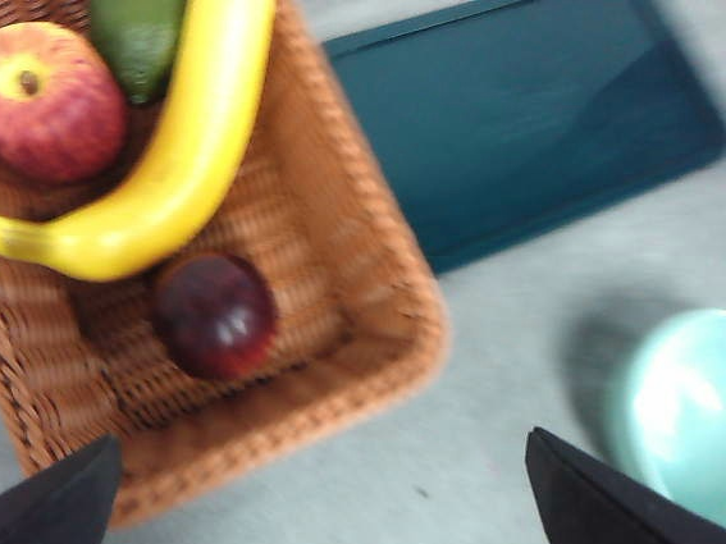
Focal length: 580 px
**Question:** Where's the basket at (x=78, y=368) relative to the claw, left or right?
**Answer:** Left.

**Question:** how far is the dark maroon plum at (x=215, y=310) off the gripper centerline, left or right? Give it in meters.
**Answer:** Left by 0.048 meters.

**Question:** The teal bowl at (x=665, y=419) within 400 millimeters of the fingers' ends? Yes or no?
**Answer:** Yes.

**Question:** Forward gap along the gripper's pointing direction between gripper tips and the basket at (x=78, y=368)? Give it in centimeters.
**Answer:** 15.0 centimeters.

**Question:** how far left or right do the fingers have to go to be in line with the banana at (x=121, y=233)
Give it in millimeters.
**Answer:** Left by 94 millimeters.

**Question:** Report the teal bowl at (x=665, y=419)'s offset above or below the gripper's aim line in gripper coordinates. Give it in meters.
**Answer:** Down by 0.111 meters.

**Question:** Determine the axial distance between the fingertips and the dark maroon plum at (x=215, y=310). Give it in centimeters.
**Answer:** 12.9 centimeters.

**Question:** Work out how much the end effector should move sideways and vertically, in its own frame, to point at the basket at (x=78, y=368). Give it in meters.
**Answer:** Left by 0.121 meters / down by 0.056 meters.

